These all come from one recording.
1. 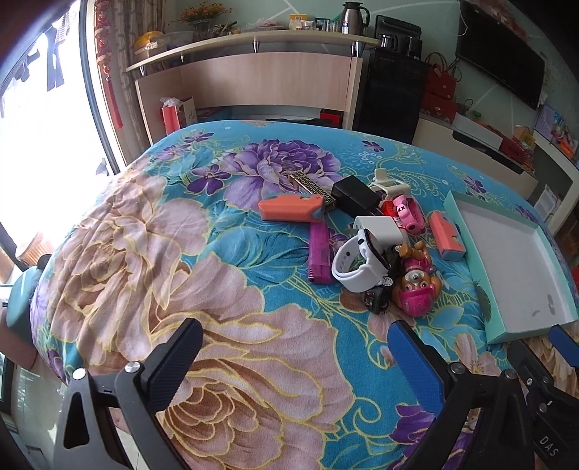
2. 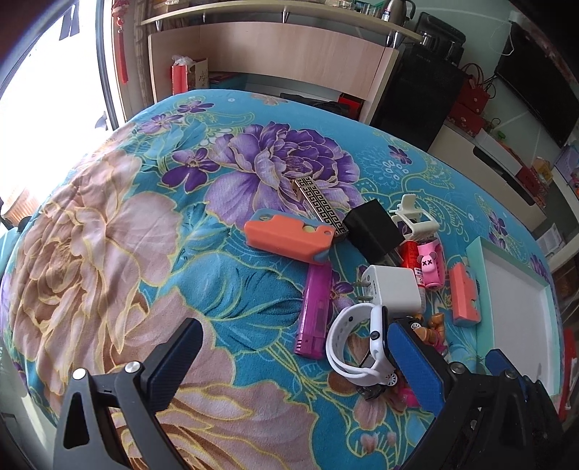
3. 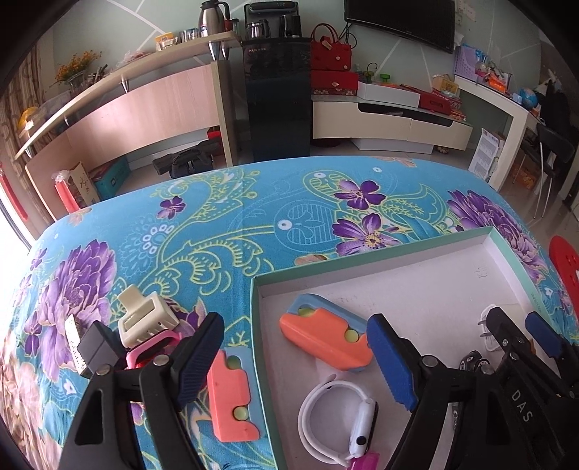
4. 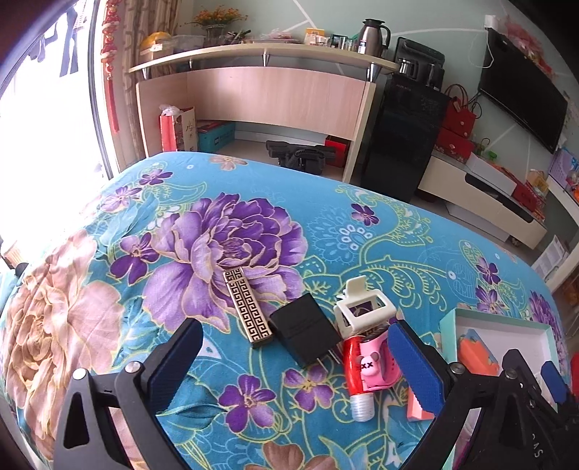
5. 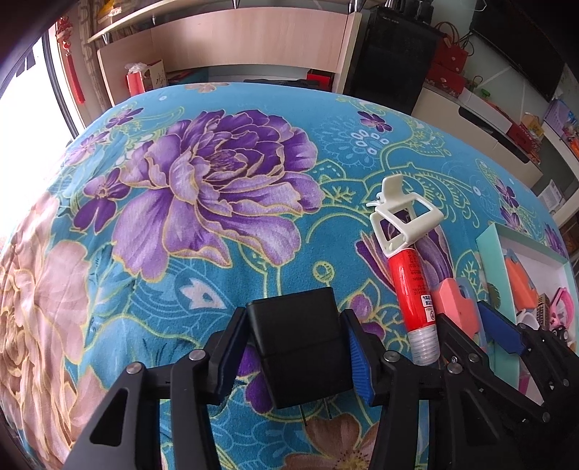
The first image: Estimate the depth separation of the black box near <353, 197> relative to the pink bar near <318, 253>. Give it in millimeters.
38 mm
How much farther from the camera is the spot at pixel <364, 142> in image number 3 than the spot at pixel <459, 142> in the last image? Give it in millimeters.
979 mm
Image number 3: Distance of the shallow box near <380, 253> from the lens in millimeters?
179 mm
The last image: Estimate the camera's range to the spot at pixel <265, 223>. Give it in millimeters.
149 mm
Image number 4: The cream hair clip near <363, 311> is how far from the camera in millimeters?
191 mm
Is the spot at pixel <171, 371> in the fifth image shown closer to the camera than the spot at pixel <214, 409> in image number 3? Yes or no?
Yes
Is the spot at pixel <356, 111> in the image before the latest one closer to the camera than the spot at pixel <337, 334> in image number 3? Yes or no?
No
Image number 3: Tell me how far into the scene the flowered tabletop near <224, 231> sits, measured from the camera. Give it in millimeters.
232 mm
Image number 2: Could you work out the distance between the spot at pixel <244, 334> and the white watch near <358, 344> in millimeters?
87 mm
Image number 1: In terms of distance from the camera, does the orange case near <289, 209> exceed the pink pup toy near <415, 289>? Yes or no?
Yes
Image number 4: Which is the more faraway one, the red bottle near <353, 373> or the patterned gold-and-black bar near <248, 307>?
The patterned gold-and-black bar
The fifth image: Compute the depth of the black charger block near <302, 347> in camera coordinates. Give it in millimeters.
92 mm
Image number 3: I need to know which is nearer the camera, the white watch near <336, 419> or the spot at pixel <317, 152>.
The white watch near <336, 419>
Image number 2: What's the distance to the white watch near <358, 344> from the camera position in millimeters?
157 mm
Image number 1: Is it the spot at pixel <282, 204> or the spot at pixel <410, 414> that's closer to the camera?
The spot at pixel <410, 414>
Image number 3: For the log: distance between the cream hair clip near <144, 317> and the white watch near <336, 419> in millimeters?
163 mm
